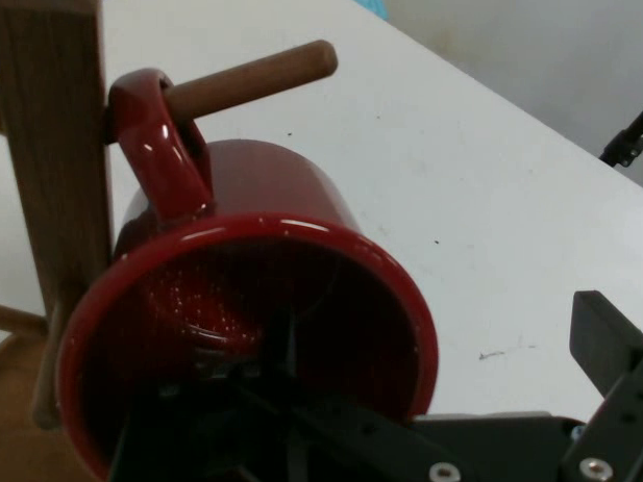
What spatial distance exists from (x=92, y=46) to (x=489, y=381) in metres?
0.390

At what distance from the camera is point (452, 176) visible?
22.10 inches

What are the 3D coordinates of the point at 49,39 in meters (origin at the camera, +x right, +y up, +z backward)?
(-0.057, 0.043, -0.134)

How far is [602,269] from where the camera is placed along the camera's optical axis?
0.544m

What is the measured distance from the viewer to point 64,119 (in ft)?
0.500

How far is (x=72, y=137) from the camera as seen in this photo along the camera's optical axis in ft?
0.518

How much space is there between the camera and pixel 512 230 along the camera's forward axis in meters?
0.544

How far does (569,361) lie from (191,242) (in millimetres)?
411

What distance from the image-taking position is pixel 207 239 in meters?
0.148

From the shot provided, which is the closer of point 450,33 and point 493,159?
point 493,159

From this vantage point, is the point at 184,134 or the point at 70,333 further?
the point at 184,134

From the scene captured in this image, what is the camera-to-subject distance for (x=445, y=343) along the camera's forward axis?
1.530 feet

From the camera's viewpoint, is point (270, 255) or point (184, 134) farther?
point (270, 255)

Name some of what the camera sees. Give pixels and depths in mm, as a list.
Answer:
- peg (251,80): 155 mm
- handle (157,140): 156 mm

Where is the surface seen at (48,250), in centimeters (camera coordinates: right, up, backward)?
(-8.3, -0.3, -19.4)

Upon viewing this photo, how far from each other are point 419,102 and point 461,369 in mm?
268

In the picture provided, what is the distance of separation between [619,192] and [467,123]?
0.521 feet

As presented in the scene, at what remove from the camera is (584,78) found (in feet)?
3.375
